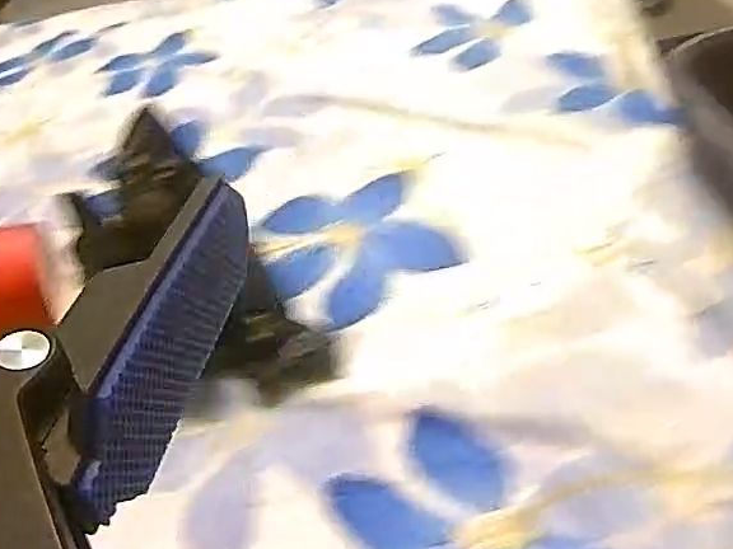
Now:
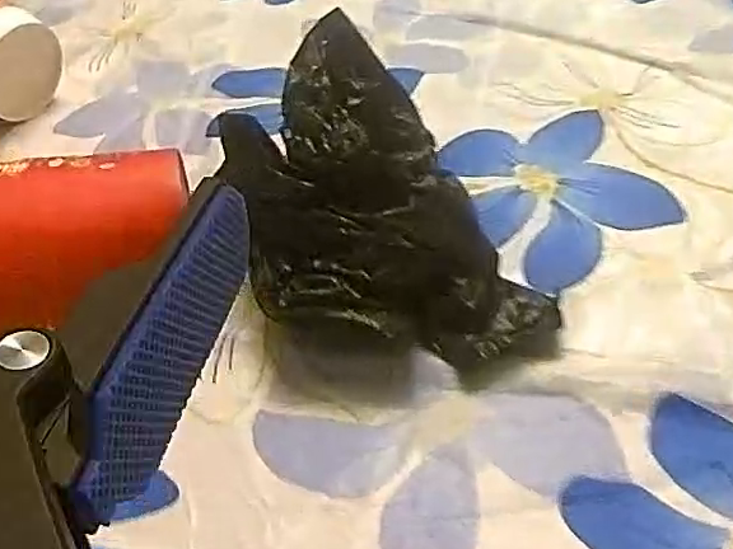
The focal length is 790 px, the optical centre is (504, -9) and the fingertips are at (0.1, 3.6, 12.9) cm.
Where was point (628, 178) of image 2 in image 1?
[422, 229]
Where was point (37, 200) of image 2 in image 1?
out of view
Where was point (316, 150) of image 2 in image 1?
[125, 218]
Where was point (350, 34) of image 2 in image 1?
[158, 126]
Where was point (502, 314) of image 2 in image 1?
[286, 347]
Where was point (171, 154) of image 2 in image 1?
[30, 229]
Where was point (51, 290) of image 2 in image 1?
out of view
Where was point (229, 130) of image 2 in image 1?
[77, 208]
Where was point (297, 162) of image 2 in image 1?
[121, 228]
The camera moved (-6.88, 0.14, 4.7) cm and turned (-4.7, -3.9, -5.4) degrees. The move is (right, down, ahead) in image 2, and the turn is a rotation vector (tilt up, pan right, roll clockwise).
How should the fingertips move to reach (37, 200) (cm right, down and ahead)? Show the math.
Match in image 1: out of view, so can't triangulate
Depth by eye ≈ 20.5 cm
Right of the camera ≈ -14.3 cm
Down from the camera ≈ 6.4 cm
Offset = (right, down, depth) − fingertips = (-14.3, 6.4, 20.5) − (0.1, 3.6, 12.9) = (-14.4, 2.8, 7.6) cm
Between the fingers? no
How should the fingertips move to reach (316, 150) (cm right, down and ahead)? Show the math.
Match in image 1: (125, 218)
Lens distortion: too large to triangulate
Depth by eye ≈ 23.0 cm
Right of the camera ≈ -5.7 cm
Down from the camera ≈ 4.8 cm
Offset = (right, down, depth) − fingertips = (-5.7, 4.8, 23.0) − (0.1, 3.6, 12.9) = (-5.8, 1.2, 10.1) cm
Between the fingers? no
